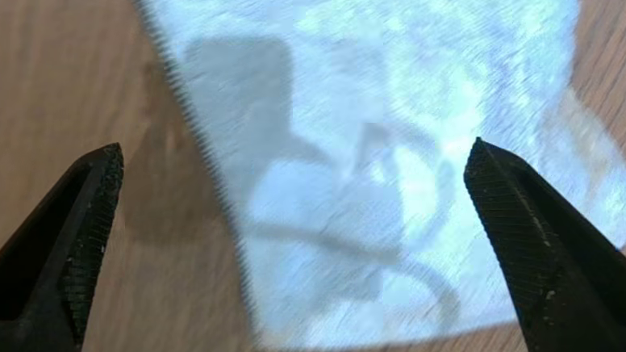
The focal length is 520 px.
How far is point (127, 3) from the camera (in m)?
0.234
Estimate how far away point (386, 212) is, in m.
0.240
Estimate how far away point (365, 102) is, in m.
0.225
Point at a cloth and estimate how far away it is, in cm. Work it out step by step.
Location: (360, 14)
Opposite edges: (210, 168), (572, 39)
Span in pixels = sqrt((572 - 210)^2 + (168 - 39)^2) = 384 px
Physical span: about 17.3 cm
Depth = focal length * physical span / span in pixels = 520 * 17.3 / 384 = 23.4 cm
